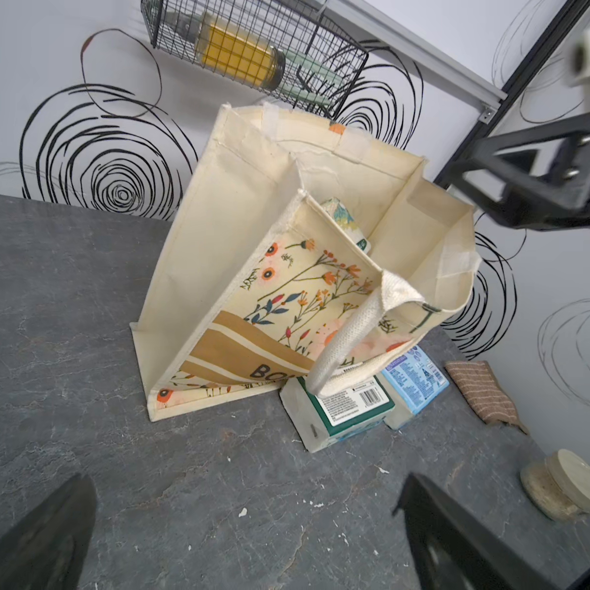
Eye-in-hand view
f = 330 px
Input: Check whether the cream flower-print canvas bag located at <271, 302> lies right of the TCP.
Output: yep
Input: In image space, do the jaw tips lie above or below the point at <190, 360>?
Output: below
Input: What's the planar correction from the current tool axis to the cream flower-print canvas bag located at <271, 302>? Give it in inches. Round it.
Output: 1 to the right / 2 down
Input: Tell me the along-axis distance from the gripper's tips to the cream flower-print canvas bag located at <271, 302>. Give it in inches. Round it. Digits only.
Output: 9
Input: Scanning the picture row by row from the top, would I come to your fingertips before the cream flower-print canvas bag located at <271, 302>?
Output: nope
